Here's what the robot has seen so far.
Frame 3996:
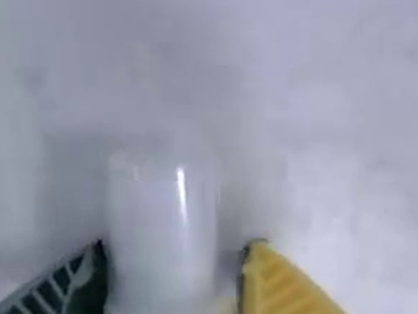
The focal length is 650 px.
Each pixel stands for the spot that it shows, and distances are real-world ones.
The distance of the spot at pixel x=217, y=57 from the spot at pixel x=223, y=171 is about 1 in.
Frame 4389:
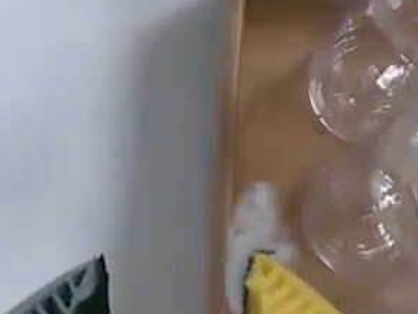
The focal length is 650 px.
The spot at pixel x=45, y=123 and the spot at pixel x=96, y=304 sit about 4 in from each other.
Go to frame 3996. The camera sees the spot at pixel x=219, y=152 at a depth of 5 in.
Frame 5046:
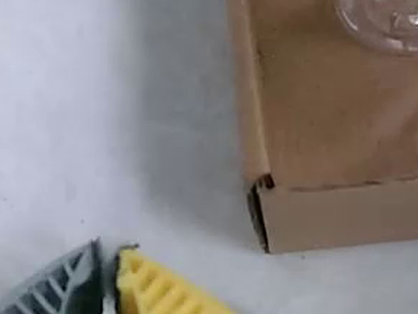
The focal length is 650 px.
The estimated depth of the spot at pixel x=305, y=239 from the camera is 6 in.
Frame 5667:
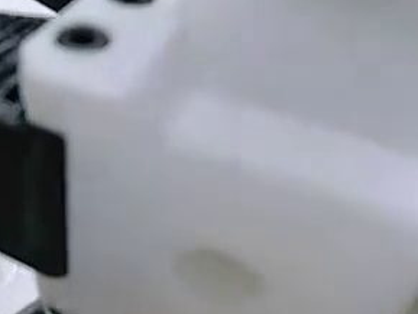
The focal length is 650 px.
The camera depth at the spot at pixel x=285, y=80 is 3 in.
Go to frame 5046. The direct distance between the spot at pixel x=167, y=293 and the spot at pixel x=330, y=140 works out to 3 in.
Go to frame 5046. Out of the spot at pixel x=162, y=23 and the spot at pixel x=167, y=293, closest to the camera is the spot at pixel x=167, y=293.
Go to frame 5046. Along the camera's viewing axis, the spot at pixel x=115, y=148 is 7 in out.
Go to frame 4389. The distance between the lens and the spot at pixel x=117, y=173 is 8 in.
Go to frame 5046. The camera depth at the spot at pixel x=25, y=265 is 7 in.
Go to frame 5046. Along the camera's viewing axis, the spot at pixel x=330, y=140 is 7 in out.
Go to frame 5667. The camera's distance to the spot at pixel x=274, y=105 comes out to 3 in.
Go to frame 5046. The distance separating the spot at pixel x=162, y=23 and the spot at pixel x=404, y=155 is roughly 3 in.
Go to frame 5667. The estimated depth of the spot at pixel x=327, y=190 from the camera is 3 in.
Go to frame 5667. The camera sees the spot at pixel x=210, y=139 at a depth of 3 in.
